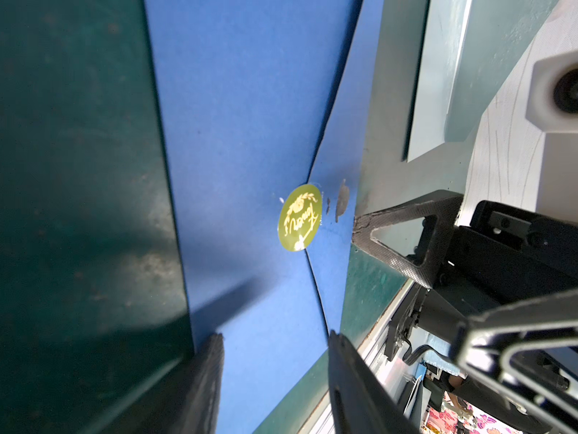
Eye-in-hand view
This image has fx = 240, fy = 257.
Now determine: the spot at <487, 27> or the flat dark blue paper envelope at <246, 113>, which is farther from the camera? The spot at <487, 27> is further away.
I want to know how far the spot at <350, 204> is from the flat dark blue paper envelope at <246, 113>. The distance is about 9.1 cm.
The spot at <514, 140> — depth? The depth is 48.3 cm.
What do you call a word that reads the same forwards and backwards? A palindrome
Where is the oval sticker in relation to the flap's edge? The sticker is on top of the flap's edge, overlapping both the flap and the paper beside it.
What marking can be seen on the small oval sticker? It has pale, handwriting-style lettering on it.
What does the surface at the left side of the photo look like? It is a dark green surface with some worn, pale brownish marks.
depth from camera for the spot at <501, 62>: 22.5 cm or so.
